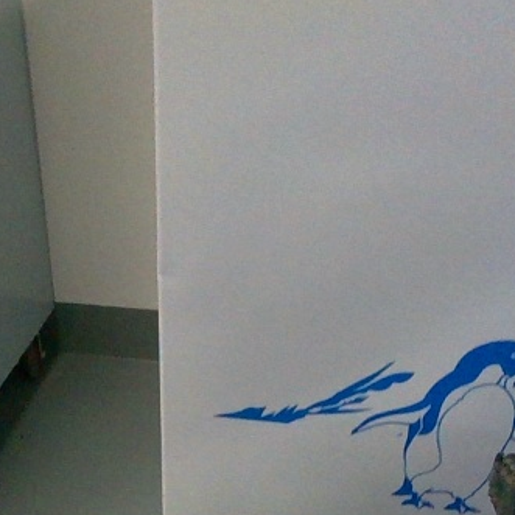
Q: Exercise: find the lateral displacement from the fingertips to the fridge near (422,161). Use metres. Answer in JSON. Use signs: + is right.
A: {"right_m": 0.102}
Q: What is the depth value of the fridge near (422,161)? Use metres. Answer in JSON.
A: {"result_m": 0.291}
